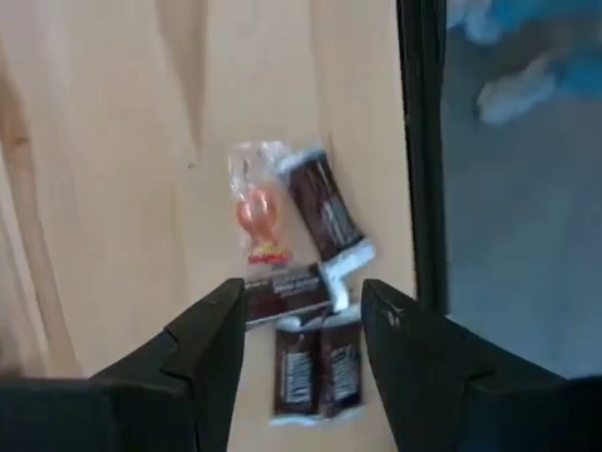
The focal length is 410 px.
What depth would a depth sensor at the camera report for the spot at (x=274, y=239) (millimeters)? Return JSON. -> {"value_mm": 239}
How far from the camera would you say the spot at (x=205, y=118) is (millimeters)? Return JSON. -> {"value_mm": 223}
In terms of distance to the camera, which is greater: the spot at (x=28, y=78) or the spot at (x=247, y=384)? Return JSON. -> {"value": "spot at (x=247, y=384)"}
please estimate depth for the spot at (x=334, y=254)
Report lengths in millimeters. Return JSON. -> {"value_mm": 244}
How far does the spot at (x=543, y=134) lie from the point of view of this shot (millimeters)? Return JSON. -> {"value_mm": 262}
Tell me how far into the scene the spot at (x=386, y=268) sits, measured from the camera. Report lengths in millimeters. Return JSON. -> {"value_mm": 259}
